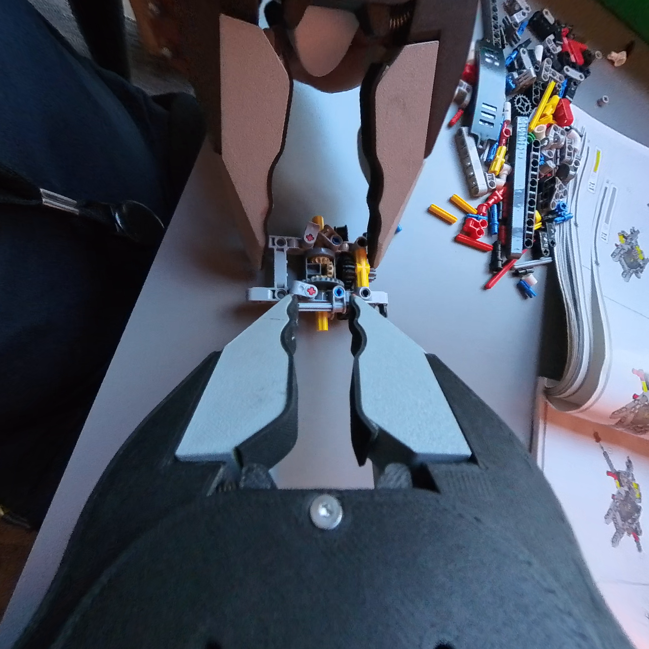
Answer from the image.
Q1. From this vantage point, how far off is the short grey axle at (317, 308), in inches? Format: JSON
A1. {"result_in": 6.1}

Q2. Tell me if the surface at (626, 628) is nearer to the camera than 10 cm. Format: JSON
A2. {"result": false}

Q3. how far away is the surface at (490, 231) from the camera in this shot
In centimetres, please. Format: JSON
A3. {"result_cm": 21.7}

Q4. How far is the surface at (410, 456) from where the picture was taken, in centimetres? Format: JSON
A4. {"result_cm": 6.3}

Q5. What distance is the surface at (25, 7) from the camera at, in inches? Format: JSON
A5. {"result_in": 5.6}

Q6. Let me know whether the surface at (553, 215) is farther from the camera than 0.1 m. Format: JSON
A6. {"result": true}

